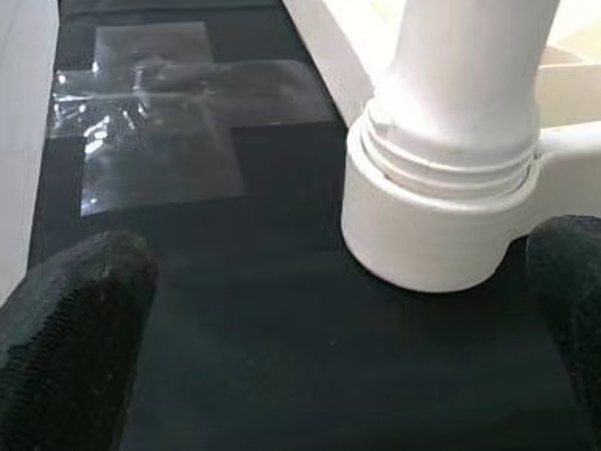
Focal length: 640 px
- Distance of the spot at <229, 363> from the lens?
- 7.4 in
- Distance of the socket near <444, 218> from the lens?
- 7.4 in
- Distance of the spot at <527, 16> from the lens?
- 6.2 in
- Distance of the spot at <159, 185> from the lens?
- 9.6 in
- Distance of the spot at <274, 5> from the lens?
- 14.9 in
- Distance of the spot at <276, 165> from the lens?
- 10.3 in
